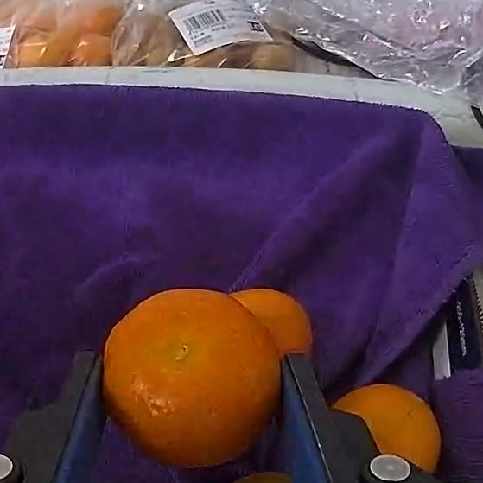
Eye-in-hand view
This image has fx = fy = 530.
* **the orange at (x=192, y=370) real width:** 3.8 centimetres.
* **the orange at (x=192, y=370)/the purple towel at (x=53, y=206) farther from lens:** The purple towel.
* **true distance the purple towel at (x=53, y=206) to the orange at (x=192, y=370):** 13.9 centimetres.
